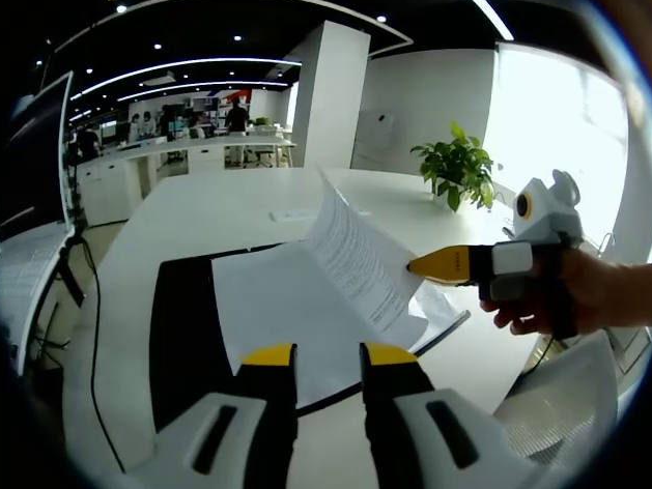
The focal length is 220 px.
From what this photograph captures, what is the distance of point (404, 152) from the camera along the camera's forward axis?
9.224ft

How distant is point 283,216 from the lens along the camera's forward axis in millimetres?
566

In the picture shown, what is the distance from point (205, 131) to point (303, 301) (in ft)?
14.73

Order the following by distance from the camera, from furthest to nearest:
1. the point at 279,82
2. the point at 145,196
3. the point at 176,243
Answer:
the point at 279,82 → the point at 145,196 → the point at 176,243

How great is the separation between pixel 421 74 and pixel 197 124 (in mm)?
4028

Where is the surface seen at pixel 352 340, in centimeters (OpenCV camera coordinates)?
(3.4, 12.2, 25.8)

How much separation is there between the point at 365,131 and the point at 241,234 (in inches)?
139.31

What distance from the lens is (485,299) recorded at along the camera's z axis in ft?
0.46

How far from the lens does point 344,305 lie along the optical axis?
0.31 m

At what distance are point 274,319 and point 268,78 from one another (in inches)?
292.28

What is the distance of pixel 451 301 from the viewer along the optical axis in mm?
330

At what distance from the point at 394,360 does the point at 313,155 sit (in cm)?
299.0

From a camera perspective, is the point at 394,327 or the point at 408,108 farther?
the point at 408,108

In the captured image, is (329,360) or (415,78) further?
(415,78)

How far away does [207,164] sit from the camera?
6.368 ft

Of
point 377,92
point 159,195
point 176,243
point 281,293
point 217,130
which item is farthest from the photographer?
point 217,130

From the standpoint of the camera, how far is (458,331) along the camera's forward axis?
0.939ft

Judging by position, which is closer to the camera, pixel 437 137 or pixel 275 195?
pixel 275 195

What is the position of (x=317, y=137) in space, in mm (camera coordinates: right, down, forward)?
(-113, -1428, 2668)

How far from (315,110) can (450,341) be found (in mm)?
2875

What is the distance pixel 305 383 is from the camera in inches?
8.02

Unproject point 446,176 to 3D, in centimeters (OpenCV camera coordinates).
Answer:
(48.1, -27.2, 75.2)

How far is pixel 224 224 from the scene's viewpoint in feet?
1.61
